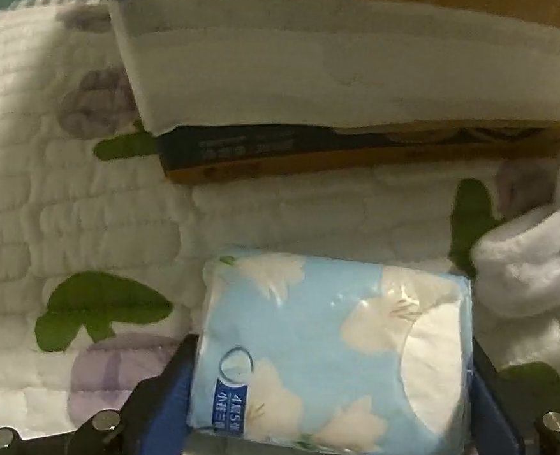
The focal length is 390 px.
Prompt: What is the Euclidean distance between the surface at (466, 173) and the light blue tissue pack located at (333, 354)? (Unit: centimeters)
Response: 8.7 cm

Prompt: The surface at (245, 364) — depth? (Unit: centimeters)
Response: 8.7 cm

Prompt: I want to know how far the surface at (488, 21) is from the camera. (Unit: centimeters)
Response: 7.6 cm

